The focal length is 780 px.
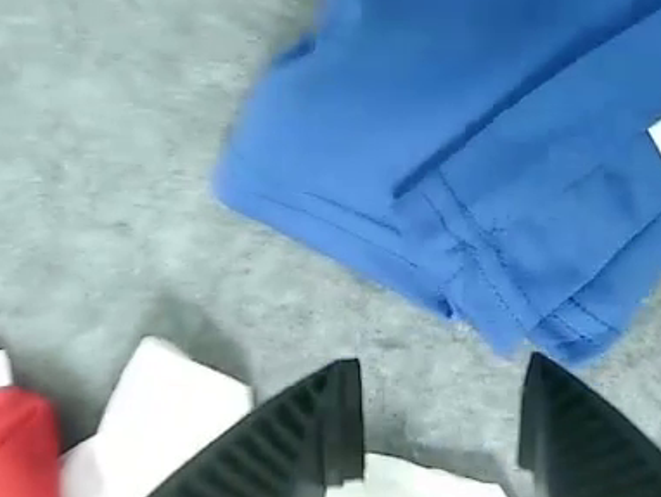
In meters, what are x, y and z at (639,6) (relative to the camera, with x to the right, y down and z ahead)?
(0.085, -0.067, 0.209)

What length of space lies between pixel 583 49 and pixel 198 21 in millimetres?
119

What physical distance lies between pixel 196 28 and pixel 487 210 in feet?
0.354

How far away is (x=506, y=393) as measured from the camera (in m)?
0.249

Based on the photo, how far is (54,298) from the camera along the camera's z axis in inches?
11.47

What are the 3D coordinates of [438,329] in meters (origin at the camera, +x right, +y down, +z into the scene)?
(0.035, 0.026, 0.251)

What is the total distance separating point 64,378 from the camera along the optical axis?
299 mm

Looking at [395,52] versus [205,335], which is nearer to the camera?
[395,52]

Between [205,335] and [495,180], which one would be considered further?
[205,335]

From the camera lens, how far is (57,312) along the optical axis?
292 mm

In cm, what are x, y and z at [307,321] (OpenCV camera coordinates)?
(-0.8, 2.4, 26.4)

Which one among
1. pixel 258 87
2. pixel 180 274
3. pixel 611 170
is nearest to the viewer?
pixel 611 170

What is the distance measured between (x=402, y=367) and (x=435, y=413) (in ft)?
0.062

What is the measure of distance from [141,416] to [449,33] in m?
0.154

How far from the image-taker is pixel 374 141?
0.235m

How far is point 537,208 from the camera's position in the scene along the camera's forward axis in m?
0.223

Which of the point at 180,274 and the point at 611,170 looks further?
the point at 180,274

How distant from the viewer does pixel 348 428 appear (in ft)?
0.401

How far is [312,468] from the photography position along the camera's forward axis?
11.1 centimetres

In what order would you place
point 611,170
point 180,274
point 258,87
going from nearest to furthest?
point 611,170, point 258,87, point 180,274

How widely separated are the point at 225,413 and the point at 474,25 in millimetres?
144

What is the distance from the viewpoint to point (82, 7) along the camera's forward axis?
26.1 centimetres

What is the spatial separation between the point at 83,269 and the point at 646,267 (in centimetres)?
18.9
